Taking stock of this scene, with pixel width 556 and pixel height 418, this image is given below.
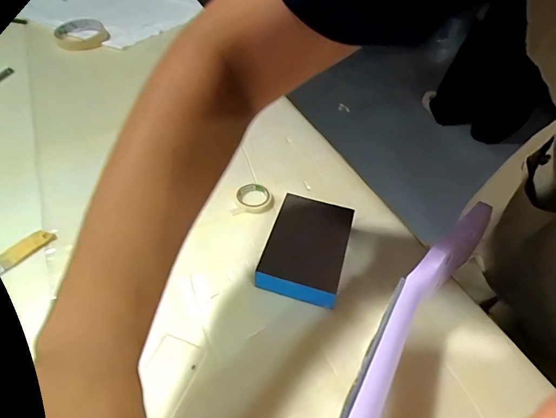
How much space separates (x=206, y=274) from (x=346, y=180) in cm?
19.2

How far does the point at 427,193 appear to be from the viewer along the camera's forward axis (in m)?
1.834

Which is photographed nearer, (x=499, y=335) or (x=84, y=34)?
(x=499, y=335)

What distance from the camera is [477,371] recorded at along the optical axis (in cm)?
28.6

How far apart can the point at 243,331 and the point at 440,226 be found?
5.682 ft

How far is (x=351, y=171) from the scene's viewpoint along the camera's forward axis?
434 millimetres

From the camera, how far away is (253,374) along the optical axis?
0.915 ft

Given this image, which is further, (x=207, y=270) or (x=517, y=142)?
(x=517, y=142)

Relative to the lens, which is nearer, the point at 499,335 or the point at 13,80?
the point at 499,335

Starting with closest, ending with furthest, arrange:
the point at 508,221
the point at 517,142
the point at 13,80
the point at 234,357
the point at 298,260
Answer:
the point at 234,357, the point at 298,260, the point at 508,221, the point at 13,80, the point at 517,142

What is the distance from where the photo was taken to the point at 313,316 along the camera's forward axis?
31.3 cm

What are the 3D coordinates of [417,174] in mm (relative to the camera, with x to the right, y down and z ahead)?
(674, -169, 1816)

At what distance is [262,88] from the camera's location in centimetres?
24.2

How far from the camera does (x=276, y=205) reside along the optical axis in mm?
395

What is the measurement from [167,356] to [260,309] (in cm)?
8.1

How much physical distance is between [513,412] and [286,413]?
0.529 ft

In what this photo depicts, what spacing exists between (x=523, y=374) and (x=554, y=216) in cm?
13.6

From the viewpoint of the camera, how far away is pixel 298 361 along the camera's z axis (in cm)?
28.7

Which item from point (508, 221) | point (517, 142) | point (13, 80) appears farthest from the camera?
point (517, 142)

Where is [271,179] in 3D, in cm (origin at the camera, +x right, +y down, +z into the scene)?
(-0.8, -3.3, 41.8)

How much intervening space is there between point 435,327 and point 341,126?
1.371m

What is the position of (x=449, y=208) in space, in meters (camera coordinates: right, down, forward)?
(0.843, -0.001, 1.843)

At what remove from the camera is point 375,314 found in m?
0.316
